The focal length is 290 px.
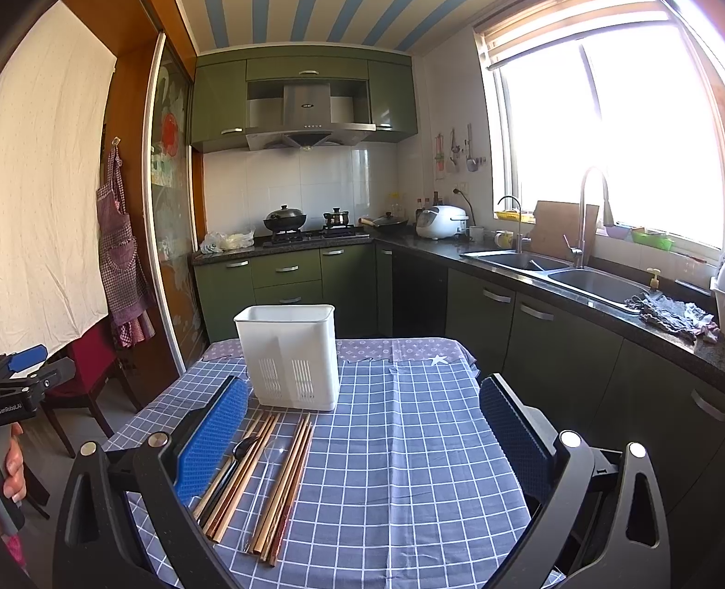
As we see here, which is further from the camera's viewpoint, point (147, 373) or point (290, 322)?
point (147, 373)

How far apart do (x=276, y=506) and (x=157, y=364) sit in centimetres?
143.5

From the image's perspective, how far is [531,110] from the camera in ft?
3.868

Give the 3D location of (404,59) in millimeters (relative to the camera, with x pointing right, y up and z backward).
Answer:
(358, 2006, -1797)

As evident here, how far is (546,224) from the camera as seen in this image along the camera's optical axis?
1163mm

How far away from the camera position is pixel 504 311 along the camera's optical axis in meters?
0.878

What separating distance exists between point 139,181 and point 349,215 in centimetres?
175.6

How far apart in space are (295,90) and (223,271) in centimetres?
146.6

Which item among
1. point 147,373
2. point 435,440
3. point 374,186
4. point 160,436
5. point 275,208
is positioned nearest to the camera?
point 160,436

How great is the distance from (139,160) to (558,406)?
192.4 centimetres

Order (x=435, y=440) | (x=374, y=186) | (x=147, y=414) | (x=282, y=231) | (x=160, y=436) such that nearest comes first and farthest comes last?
(x=160, y=436) < (x=435, y=440) < (x=147, y=414) < (x=282, y=231) < (x=374, y=186)

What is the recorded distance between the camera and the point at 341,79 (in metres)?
1.742

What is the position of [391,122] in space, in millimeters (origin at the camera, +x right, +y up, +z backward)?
(231, 1356, -1947)

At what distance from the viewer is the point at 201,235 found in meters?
1.939

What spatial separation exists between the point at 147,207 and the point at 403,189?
2.022 metres

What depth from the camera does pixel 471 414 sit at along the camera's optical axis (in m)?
0.386

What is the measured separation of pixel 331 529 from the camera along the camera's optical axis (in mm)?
222

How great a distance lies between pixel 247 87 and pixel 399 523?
236.5cm

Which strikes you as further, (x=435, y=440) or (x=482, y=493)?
(x=435, y=440)

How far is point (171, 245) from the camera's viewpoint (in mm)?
1347

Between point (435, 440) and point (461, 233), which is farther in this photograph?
point (461, 233)

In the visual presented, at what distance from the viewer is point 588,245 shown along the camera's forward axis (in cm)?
91.4

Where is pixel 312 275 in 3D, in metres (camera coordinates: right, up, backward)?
(-0.345, 0.134, -1.936)
